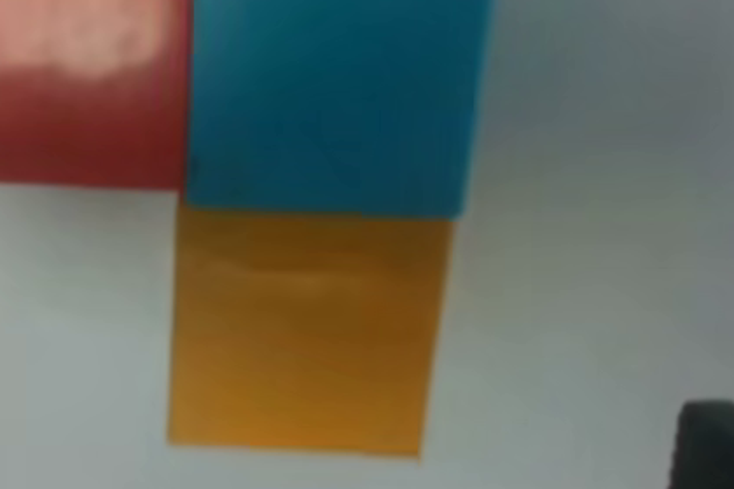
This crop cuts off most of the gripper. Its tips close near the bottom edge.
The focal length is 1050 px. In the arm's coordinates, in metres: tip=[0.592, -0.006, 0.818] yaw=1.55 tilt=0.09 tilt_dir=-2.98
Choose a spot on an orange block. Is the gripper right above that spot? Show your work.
Orange block: pixel (301, 325)
Going straight down, the gripper lands at: (281, 331)
Error right in the picture ≈ 0.003 m
Error up in the picture ≈ 0.001 m
Picture right, in the arm's axes = (cos(yaw), sin(yaw)) = (cos(1.55), sin(1.55)) = (0.021, 1.000)
Picture up, in the arm's axes = (-sin(yaw), cos(yaw)) = (-1.000, 0.021)
Move = error right × picture right + error up × picture up = 0.003 × (0.021, 1.000) + 0.001 × (-1.000, 0.021) = (-0.001, 0.003) m
Goal = tip + move = (0.592, -0.006) + (-0.001, 0.003) = (0.591, -0.003) m
Length of the move = √((-0.001)² + 0.003²) = 0.003 m
Lined up (within 0.02 m)? 0.003 < 0.02, so yes
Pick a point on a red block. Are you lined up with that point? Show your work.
Red block: pixel (42, 28)
Going straight down, the gripper lands at: (281, 331)
Error right in the picture ≈ -0.031 m
Error up in the picture ≈ 0.045 m
Picture right, in the arm's axes = (cos(yaw), sin(yaw)) = (cos(1.55), sin(1.55)) = (0.021, 1.000)
Picture up, in the arm's axes = (-sin(yaw), cos(yaw)) = (-1.000, 0.021)
Move = error right × picture right + error up × picture up = -0.031 × (0.021, 1.000) + 0.045 × (-1.000, 0.021) = (-0.046, -0.030) m
Goal = tip + move = (0.592, -0.006) + (-0.046, -0.030) = (0.546, -0.036) m
Length of the move = √((-0.046)² + (-0.030)²) = 0.055 m
Lined up (within 0.02 m)? 0.055 ≥ 0.02, so no
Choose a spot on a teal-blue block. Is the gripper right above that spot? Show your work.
Teal-blue block: pixel (336, 63)
Going straight down, the gripper lands at: (281, 331)
Error right in the picture ≈ 0.007 m
Error up in the picture ≈ 0.040 m
Picture right, in the arm's axes = (cos(yaw), sin(yaw)) = (cos(1.55), sin(1.55)) = (0.021, 1.000)
Picture up, in the arm's axes = (-sin(yaw), cos(yaw)) = (-1.000, 0.021)
Move = error right × picture right + error up × picture up = 0.007 × (0.021, 1.000) + 0.040 × (-1.000, 0.021) = (-0.040, 0.008) m
Goal = tip + move = (0.592, -0.006) + (-0.040, 0.008) = (0.552, 0.002) m
Length of the move = √((-0.040)² + 0.008²) = 0.041 m
Lined up (within 0.02 m)? 0.041 ≥ 0.02, so no
